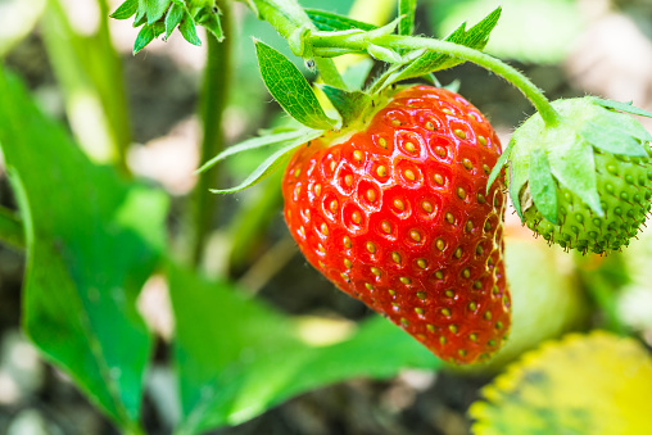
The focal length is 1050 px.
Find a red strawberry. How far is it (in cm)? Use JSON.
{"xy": [411, 220], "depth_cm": 14.4}
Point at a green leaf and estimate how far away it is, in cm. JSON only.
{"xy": [257, 145], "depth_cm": 14.7}
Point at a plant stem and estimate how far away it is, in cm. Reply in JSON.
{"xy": [440, 48], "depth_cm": 12.9}
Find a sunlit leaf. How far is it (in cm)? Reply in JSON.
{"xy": [272, 161], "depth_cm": 14.2}
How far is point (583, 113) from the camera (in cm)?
13.2
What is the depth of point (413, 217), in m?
0.144
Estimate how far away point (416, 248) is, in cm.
14.6
